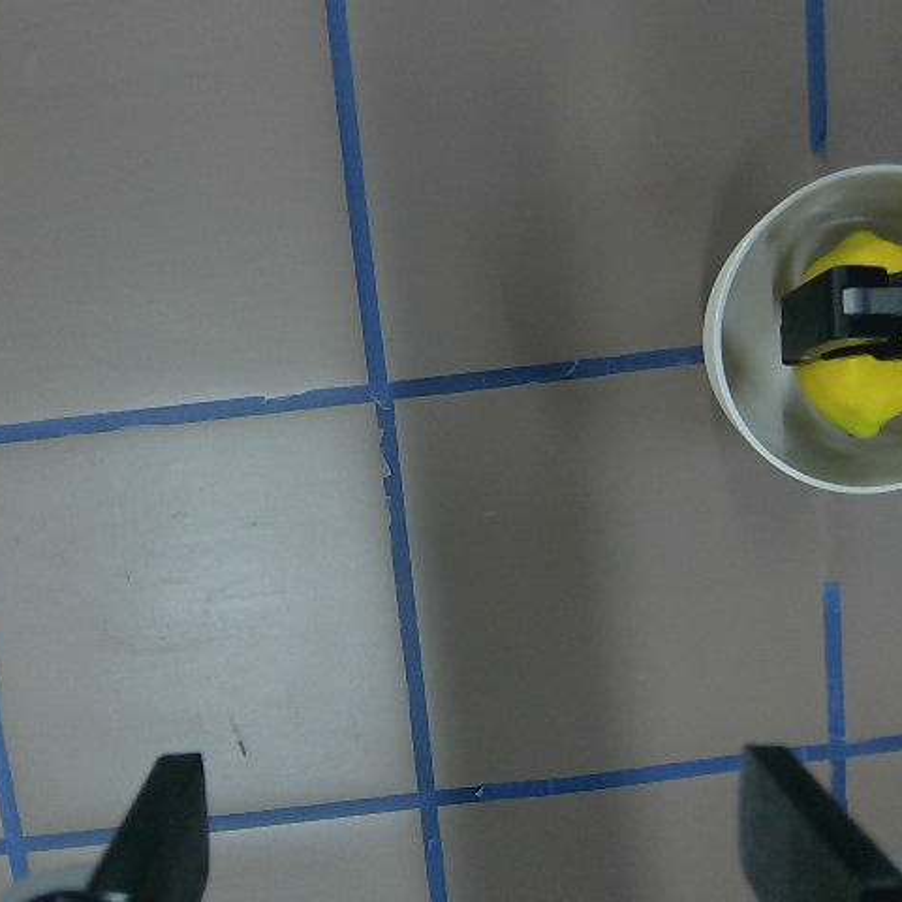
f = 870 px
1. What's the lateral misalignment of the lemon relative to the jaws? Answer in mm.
Around 206 millimetres right.
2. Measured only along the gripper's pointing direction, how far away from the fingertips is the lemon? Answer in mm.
Close to 266 millimetres.
